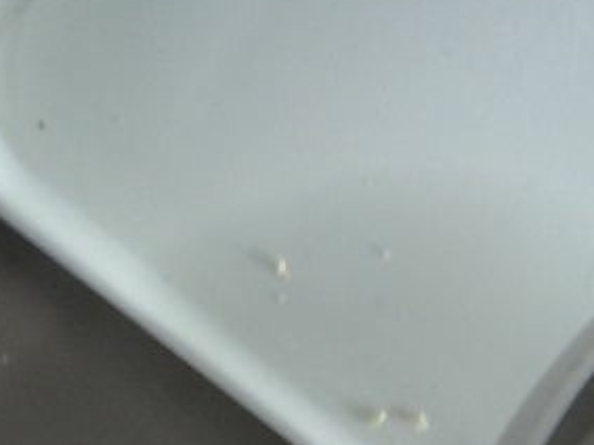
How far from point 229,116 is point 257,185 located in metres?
0.014

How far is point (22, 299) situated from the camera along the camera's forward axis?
0.178 metres

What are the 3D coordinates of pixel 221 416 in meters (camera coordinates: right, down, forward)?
(-0.015, 0.038, 0.191)

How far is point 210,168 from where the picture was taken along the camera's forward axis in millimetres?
187

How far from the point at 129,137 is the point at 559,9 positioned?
0.324 feet

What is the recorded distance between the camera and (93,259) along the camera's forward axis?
18.1 centimetres

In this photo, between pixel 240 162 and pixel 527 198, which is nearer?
pixel 240 162

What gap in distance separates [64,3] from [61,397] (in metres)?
0.071

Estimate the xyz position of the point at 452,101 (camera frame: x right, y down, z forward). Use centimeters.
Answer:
(3.2, -2.5, 20.5)

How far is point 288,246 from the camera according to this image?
0.193 meters

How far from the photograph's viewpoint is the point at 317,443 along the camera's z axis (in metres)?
0.198

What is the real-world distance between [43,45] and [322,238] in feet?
0.207

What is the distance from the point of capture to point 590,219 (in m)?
0.220

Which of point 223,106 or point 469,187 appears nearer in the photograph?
point 223,106

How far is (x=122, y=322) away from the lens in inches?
7.23

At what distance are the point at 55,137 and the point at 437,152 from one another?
7.7 centimetres

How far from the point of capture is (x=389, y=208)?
0.201 m

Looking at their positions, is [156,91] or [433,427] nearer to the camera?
[156,91]

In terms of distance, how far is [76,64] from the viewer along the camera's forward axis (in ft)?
0.584

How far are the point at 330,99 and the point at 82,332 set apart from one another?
2.58 inches

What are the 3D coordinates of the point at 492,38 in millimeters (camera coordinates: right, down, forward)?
(41, -38, 208)
